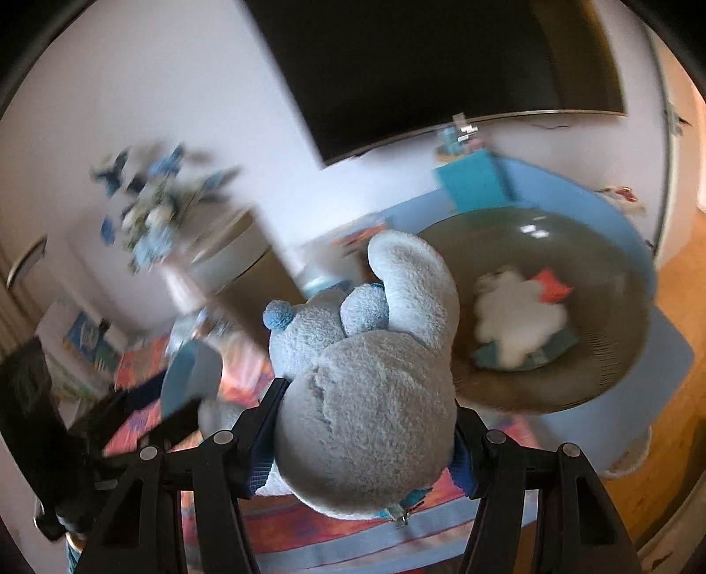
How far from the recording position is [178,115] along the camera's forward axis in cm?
34.5

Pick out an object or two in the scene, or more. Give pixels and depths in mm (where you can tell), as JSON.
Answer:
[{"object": "white plush toy", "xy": [521, 322], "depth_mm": 233}, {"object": "pale blue plush elephant", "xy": [366, 389], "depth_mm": 80}, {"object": "blue mat", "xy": [670, 353]}, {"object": "wide dark woven bowl", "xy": [618, 353]}]

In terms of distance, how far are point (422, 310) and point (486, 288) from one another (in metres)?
0.219

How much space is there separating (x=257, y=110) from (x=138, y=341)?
640 millimetres

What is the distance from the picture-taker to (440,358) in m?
0.092

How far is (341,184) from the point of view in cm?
52.4

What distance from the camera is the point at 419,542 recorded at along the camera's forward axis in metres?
0.155

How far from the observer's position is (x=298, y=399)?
8.6 centimetres

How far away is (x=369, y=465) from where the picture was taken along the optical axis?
0.230ft

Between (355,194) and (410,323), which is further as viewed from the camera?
(355,194)

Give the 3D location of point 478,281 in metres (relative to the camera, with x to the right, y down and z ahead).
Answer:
(0.145, -0.037, 0.298)

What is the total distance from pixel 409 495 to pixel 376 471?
0.015 meters

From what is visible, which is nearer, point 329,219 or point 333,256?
point 333,256

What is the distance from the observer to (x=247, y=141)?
0.424 meters

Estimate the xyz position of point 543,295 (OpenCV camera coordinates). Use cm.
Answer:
(19.6, -1.8, 23.6)

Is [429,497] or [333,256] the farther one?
[333,256]

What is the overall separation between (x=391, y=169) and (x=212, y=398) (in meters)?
0.542

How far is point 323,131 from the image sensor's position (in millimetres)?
366
